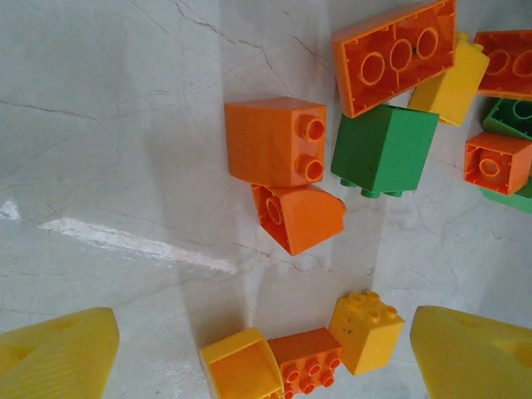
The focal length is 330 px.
**If you crop this photo from the top edge downward, is the yellow lego at (366, 326) the last of the two to be cut away, compared with the orange brick at (497, 160)?**
Yes

**If you numbered the yellow lego at (366, 326) and the orange brick at (497, 160) from right to left, which would get number 1: the yellow lego at (366, 326) or the orange brick at (497, 160)?**
The orange brick

**If the camera image is displayed rotated a half-turn, which side, left or right, would the orange brick at (497, 160) be on relative to the yellow lego at (366, 326)?**
Left

